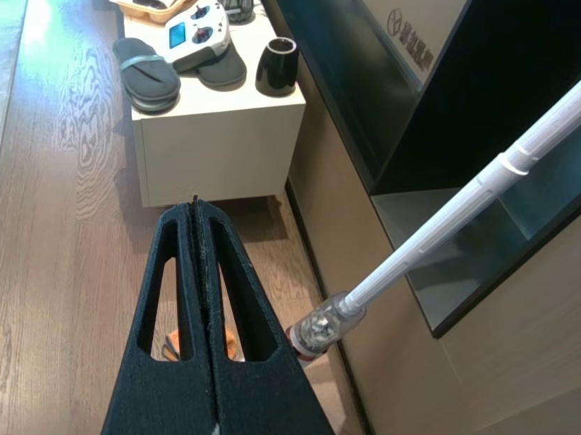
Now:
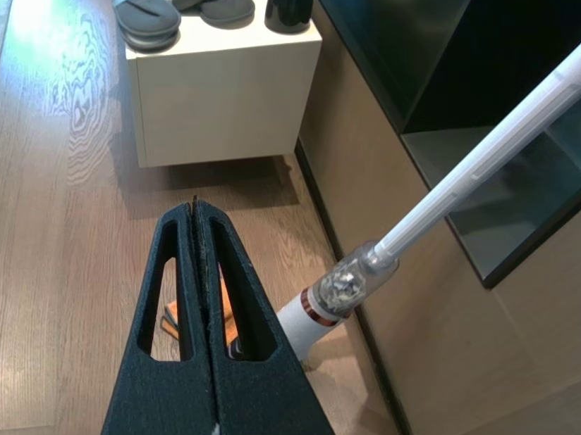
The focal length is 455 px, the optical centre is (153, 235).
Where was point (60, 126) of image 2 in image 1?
[68, 161]
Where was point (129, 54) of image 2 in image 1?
[134, 114]
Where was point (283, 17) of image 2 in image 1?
[272, 81]
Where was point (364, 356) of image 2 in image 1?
[342, 382]
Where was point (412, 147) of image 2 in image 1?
[380, 208]
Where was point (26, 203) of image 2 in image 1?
[39, 237]
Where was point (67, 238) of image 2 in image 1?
[77, 270]
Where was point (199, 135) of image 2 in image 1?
[197, 180]
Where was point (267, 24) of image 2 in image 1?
[257, 87]
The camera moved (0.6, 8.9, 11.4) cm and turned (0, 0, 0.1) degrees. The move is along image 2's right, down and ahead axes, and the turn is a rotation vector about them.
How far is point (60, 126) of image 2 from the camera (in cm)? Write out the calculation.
Same point in image 1: (68, 161)
Lens distortion: small
Without the rotation = (68, 161) rotated by (0, 0, -0.1) degrees = (68, 161)
Parallax in y = 161 - 126 = 35 px
Pixels from centre = 161 - 235 = -74 px
Depth = (focal length * move down - pixels from centre * move ahead) / parallax = (455 * 8.9 - (-74) * 11.4) / 35 = (4049.5 - (-843.6)) / 35 = 4893.1 / 35 = 139.8 cm
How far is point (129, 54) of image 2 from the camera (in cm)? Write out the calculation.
Same point in image 1: (134, 114)
Lens distortion: small
Without the rotation = (134, 114) rotated by (0, 0, -0.1) degrees = (134, 114)
Parallax in y = 114 - 54 = 60 px
Pixels from centre = 114 - 235 = -121 px
Depth = (focal length * move down - pixels from centre * move ahead) / parallax = (455 * 8.9 - (-121) * 11.4) / 60 = (4049.5 - (-1379.4)) / 60 = 5428.9 / 60 = 90.5 cm
